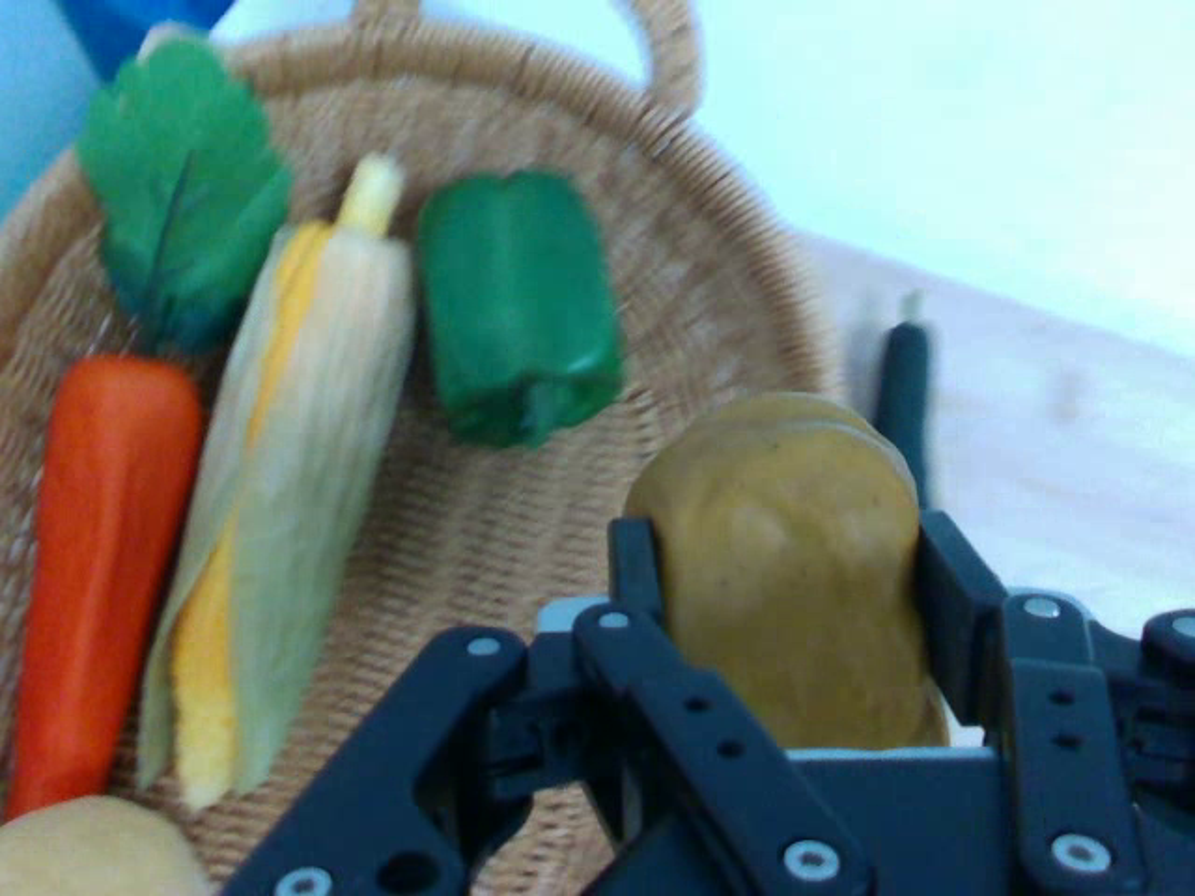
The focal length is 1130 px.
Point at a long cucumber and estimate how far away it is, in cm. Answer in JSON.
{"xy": [900, 385], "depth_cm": 41.1}
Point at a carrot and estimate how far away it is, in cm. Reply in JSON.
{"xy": [105, 559], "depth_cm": 34.1}
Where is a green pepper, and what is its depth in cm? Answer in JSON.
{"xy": [521, 310], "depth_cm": 35.1}
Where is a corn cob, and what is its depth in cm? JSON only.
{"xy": [290, 506], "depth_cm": 34.6}
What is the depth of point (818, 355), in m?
0.355
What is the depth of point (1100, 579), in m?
0.432
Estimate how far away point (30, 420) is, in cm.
36.0
